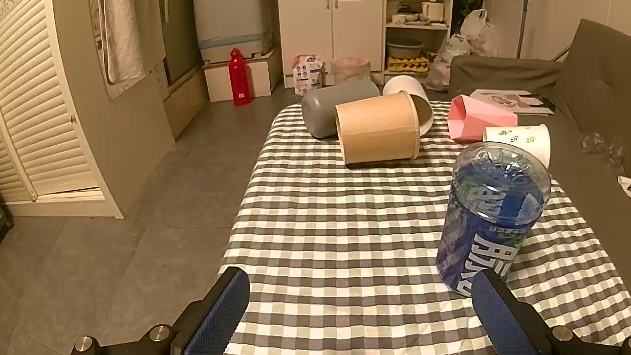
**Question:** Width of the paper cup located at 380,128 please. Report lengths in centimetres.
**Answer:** 9.0 cm

